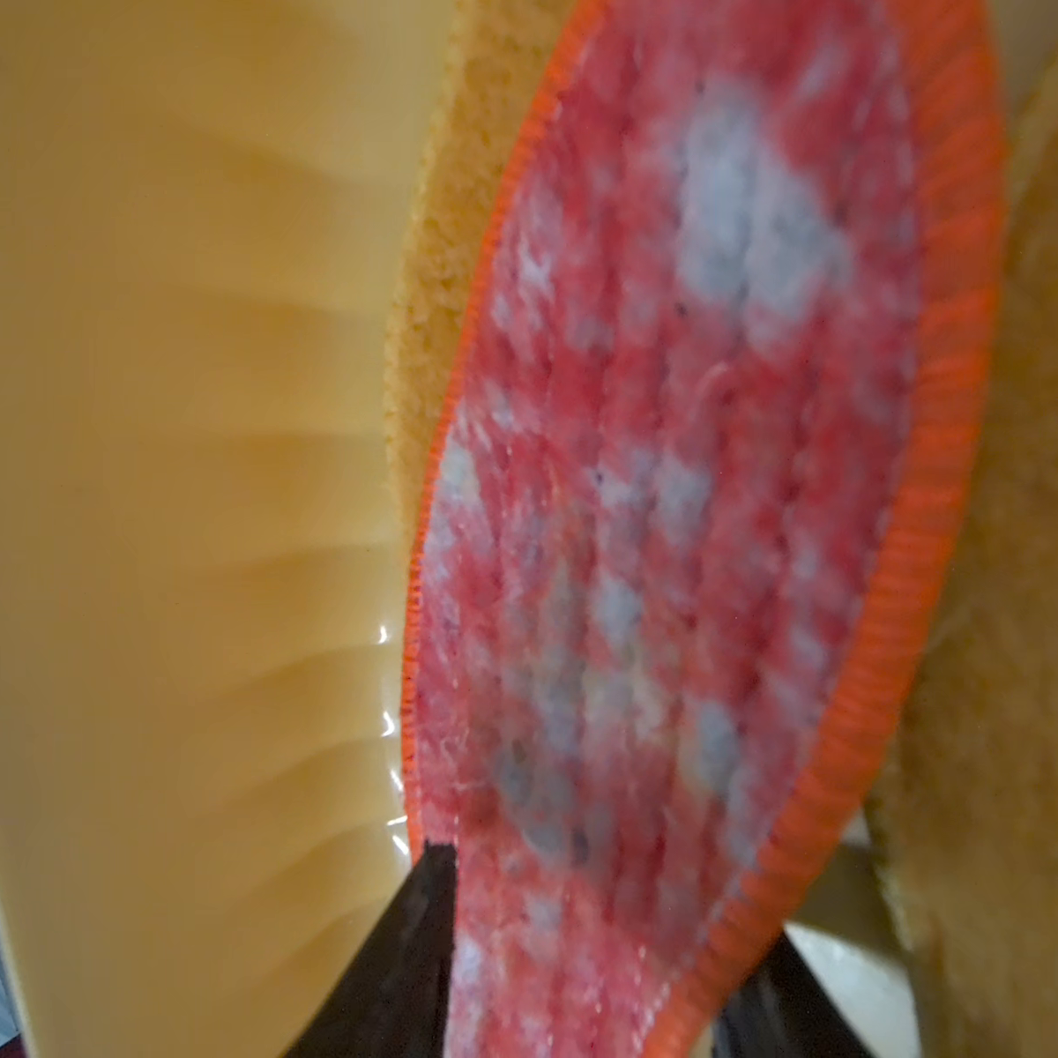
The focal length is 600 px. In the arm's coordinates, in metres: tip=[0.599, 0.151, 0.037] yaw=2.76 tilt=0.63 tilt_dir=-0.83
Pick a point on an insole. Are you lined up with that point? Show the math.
Insole: at (710, 526)
Spot straight below the gripper: (573, 871)
Gap right in the picture: about 0.022 m
Gap up in the picture: about 0.055 m
Picture right, in the arm's axes = (cos(yaw), sin(yaw)) = (cos(2.76), sin(2.76)) = (-0.928, 0.372)
Picture up, in the arm's axes = (-sin(yaw), cos(yaw)) = (-0.372, -0.928)
Move = gap right * picture right + gap up * picture up = 0.022 * (-0.928, 0.372) + 0.055 * (-0.372, -0.928) = (-0.041, -0.043) m
Goal = tip + move = (0.599, 0.151) + (-0.041, -0.043) = (0.558, 0.108) m
Length of the move = sqrt((-0.041)^2 + (-0.043)^2) = 0.059 m
Lined up (within 0.02 m)? 0.059 >= 0.02, so no
